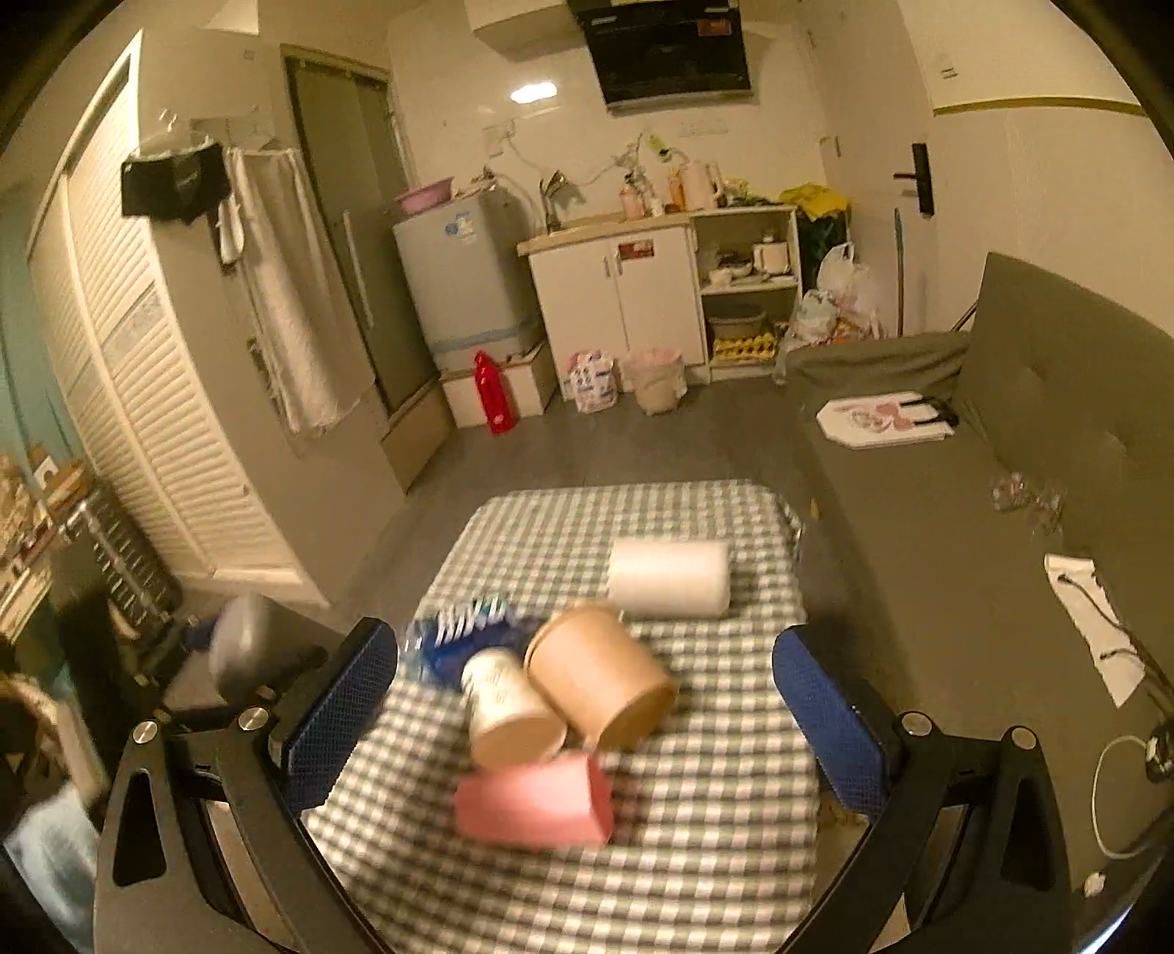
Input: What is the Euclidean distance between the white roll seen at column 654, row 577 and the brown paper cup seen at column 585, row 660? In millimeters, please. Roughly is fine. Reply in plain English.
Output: Approximately 105mm.
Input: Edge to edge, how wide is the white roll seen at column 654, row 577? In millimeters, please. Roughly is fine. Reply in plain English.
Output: About 68mm.
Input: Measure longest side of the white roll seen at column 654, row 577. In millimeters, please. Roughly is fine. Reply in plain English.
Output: Somewhere around 103mm.
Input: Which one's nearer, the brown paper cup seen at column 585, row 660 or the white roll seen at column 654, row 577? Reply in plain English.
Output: It's the brown paper cup.
